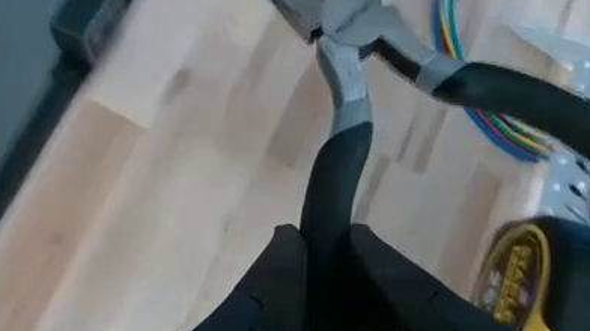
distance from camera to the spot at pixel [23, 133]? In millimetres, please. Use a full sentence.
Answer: From the lens, the spot at pixel [23, 133] is about 328 mm away.
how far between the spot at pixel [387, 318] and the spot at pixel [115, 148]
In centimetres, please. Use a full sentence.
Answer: As the crow flies, the spot at pixel [387, 318] to the spot at pixel [115, 148] is 31.4 cm.
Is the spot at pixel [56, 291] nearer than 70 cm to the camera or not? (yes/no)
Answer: yes
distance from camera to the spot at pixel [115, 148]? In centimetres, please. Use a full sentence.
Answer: The distance between the lens and the spot at pixel [115, 148] is 34.6 cm.
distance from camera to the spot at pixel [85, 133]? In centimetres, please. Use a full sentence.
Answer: The distance from the camera to the spot at pixel [85, 133] is 34.1 cm.
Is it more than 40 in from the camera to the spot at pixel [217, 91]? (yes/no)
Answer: no
